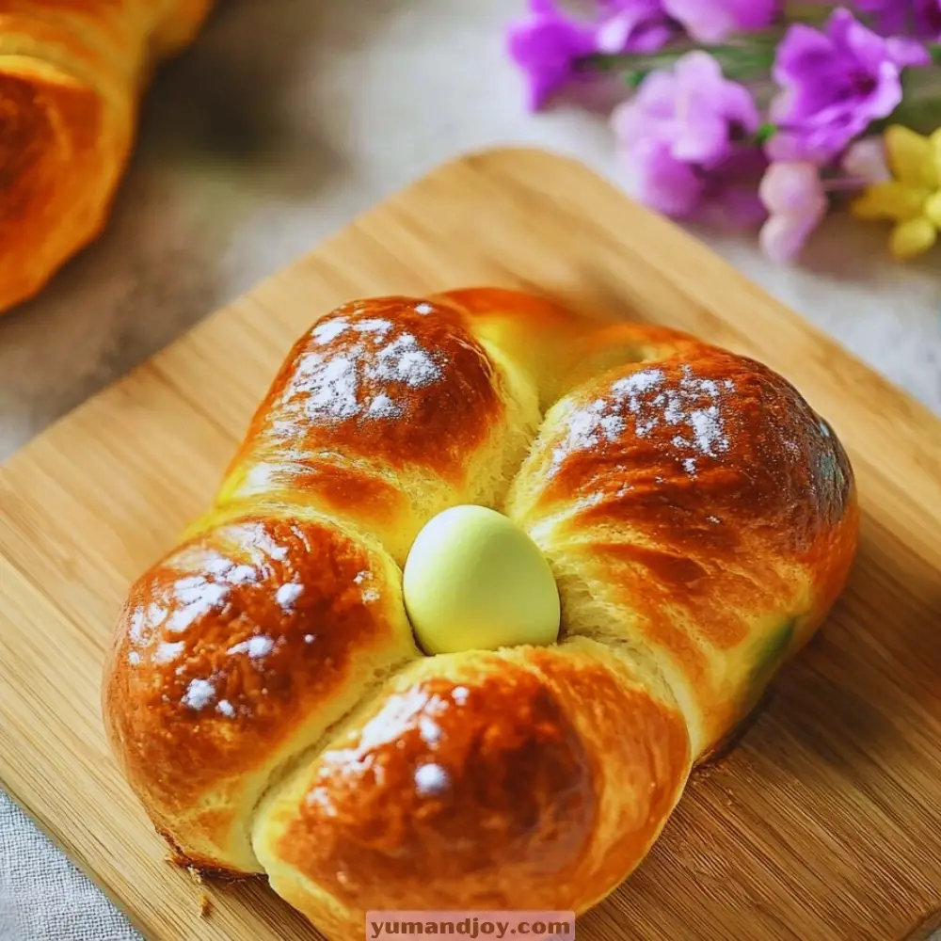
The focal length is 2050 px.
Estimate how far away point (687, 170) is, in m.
0.723
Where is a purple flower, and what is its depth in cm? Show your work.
Pixel: (689, 140)
Edge pixels: (674, 67), (700, 214)
Apparent span = sqrt((700 - 674)^2 + (214 - 67)^2) = 149 px
True span: about 5.2 cm
Distance from the camera = focal length * true span / apparent span = 2050 * 5.2 / 149 = 71.5 cm
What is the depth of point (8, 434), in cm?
67.5
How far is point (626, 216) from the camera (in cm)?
68.9
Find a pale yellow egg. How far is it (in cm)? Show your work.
Pixel: (478, 583)
Edge pixels: (412, 550), (557, 627)
Apparent span = sqrt((557 - 412)^2 + (627 - 550)^2) = 164 px
True span: about 4.3 cm
Distance from the camera = focal length * true span / apparent span = 2050 * 4.3 / 164 = 53.8 cm
